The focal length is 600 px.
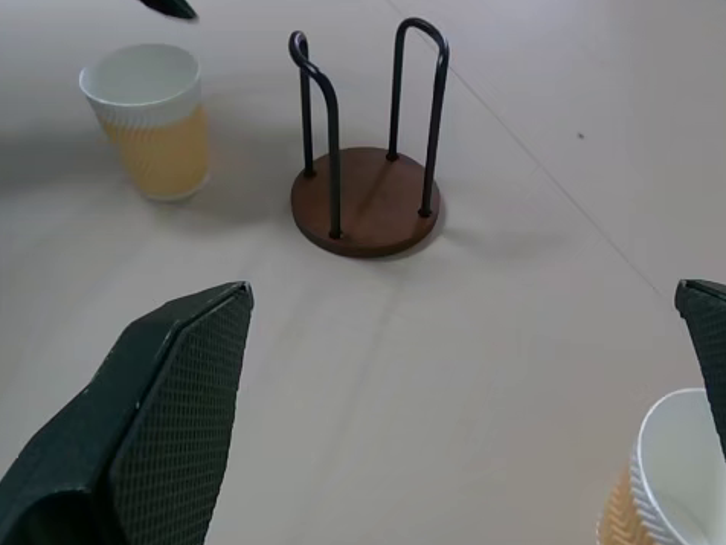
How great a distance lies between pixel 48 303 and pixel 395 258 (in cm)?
21.1

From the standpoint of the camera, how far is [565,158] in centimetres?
46.4

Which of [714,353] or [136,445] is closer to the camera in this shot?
[136,445]

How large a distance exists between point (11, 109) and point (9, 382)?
0.842ft

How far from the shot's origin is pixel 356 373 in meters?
0.338

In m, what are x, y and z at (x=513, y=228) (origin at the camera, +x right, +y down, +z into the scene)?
(0.105, -0.031, 0.413)

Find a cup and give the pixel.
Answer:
(693, 512)

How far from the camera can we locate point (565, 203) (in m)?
0.431

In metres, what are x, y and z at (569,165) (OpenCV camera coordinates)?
(0.162, -0.084, 0.459)

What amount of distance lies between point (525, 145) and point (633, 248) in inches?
4.85

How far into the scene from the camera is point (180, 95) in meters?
0.363

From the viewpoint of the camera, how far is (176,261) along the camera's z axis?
38.8cm

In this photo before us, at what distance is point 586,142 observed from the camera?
1.571 feet

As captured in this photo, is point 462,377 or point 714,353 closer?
point 714,353

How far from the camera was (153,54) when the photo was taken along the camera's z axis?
397mm

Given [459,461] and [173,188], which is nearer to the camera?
[459,461]

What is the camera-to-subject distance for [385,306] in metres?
0.369

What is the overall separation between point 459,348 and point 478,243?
0.086 m
